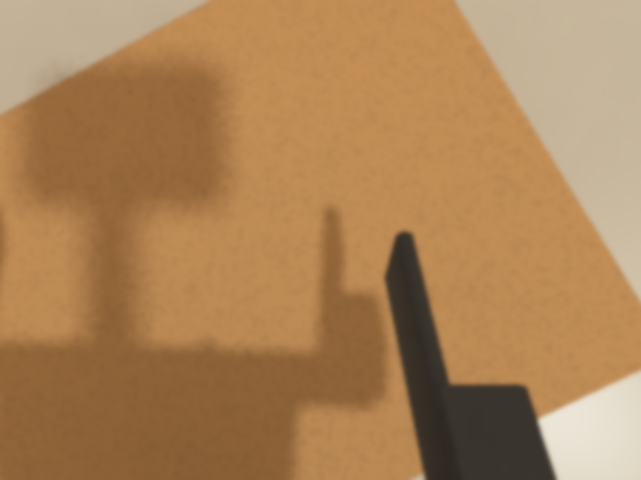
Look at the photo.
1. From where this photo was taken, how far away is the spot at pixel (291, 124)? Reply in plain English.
About 194 mm from the camera.
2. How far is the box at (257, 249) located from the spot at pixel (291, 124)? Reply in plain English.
I'd say 35 mm.
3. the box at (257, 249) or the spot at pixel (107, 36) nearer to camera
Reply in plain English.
The box at (257, 249), it seems.
